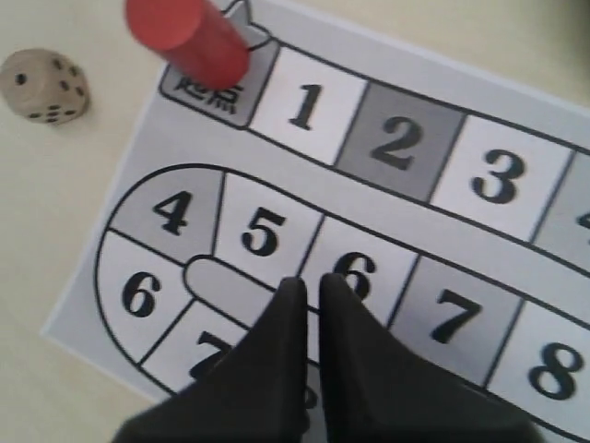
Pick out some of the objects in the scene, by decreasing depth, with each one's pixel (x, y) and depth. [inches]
1. wooden die: [38, 85]; 8.5 in
2. red cylinder: [194, 36]; 7.0 in

